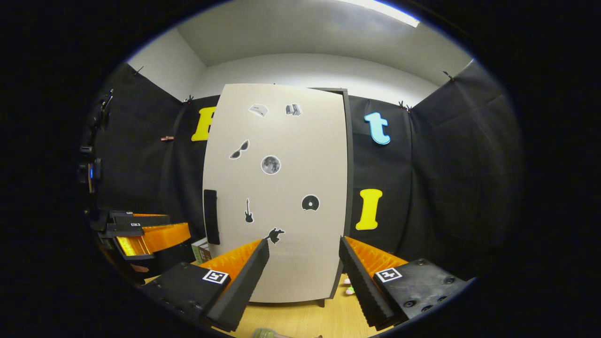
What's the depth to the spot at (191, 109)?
72.5 centimeters.
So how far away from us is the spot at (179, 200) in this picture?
67.0 centimeters.
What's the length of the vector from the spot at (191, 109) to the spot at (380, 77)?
160.9 centimeters.
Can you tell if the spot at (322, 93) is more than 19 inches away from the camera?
No.
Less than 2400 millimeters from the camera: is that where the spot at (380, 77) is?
Yes.
